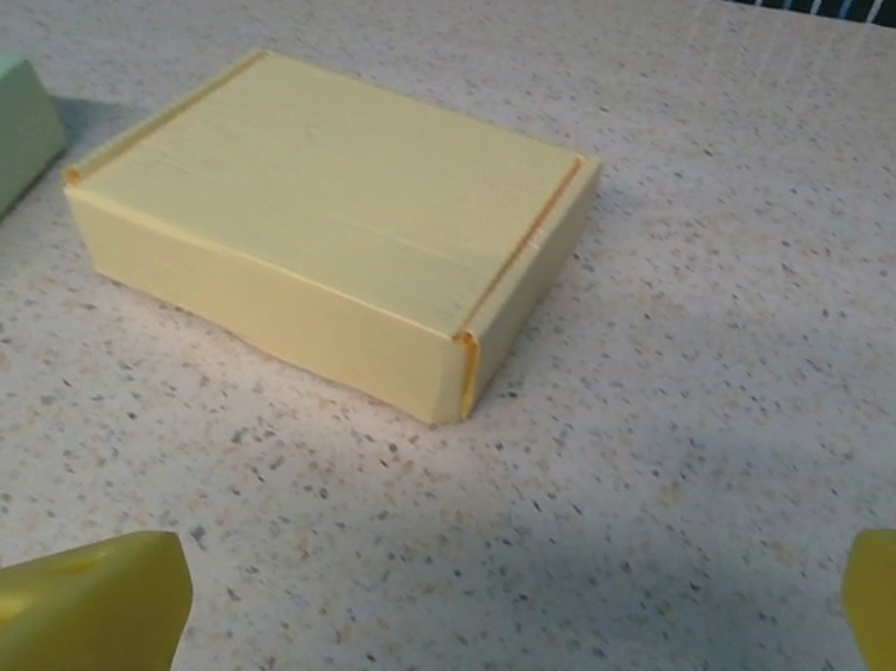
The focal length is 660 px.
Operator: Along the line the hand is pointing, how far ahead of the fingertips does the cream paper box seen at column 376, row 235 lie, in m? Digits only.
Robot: 0.128
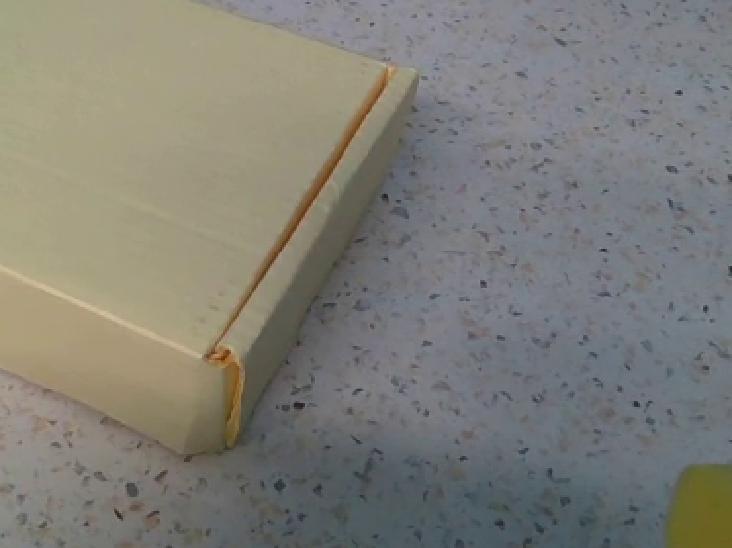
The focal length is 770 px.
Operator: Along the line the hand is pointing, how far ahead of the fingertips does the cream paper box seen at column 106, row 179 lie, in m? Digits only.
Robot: 0.093
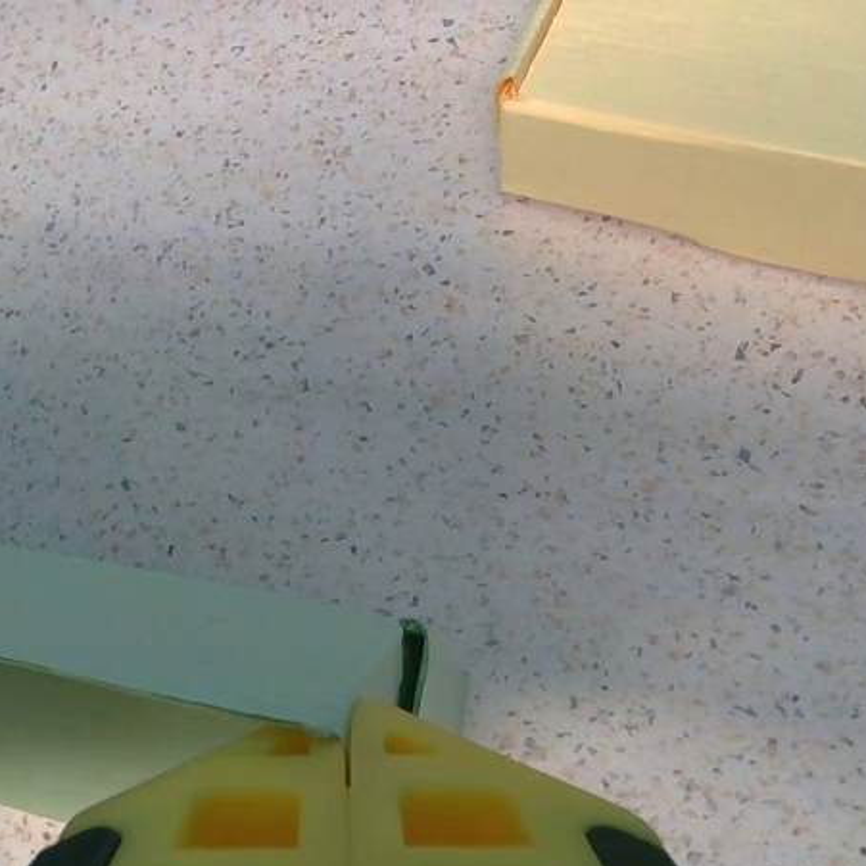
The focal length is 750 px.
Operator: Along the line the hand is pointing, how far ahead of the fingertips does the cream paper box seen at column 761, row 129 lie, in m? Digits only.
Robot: 0.143
